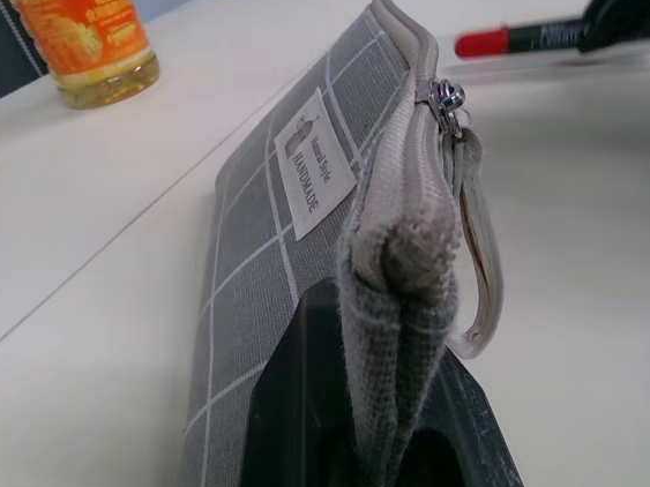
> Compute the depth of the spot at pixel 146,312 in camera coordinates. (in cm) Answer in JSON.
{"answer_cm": 18.6}
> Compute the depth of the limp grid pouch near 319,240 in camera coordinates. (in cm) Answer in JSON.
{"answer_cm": 12.3}
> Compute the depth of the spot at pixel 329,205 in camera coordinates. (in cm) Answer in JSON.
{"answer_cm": 12.7}
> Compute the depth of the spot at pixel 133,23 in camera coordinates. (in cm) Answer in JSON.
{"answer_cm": 40.3}
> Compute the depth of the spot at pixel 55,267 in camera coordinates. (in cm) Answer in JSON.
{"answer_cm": 22.7}
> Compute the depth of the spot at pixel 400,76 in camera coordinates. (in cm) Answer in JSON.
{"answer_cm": 12.6}
